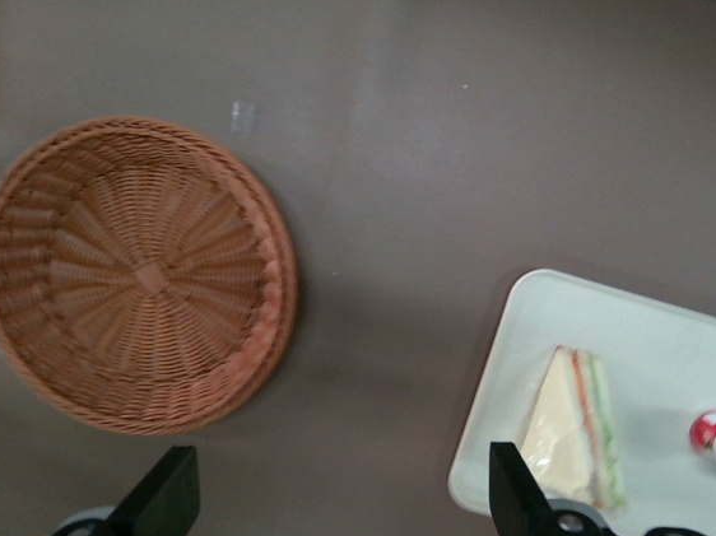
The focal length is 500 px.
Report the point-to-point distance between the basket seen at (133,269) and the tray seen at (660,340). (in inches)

21.2

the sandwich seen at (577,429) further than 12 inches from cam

yes

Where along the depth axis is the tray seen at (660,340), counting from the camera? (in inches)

19.2

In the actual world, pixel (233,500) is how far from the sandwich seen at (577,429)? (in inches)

14.8

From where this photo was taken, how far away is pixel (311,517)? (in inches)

21.2

